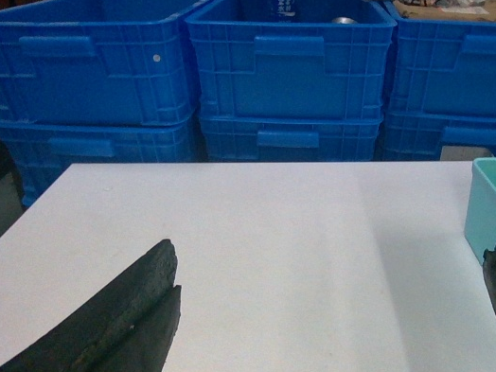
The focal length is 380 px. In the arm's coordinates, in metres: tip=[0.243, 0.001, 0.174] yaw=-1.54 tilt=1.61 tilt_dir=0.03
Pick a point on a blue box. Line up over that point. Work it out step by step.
Blue box: at (485, 206)
Where the gripper would land: below the image
Error right in the image ~ 0.185 m
Error up in the image ~ 0.251 m
Image right, in the arm's axes = (cos(yaw), sin(yaw)) = (cos(-1.54), sin(-1.54)) = (0.031, -1.000)
Image up, in the arm's axes = (-sin(yaw), cos(yaw)) = (1.000, 0.031)
Move = error right * image right + error up * image up = 0.185 * (0.031, -1.000) + 0.251 * (1.000, 0.031) = (0.257, -0.177) m
New position = tip + move = (0.243, 0.001) + (0.257, -0.177) = (0.500, -0.176) m
Distance to move = sqrt(0.257**2 + (-0.177)**2) = 0.312 m
Lined up to begin with (within 0.02 m)? 0.312 >= 0.02, so no
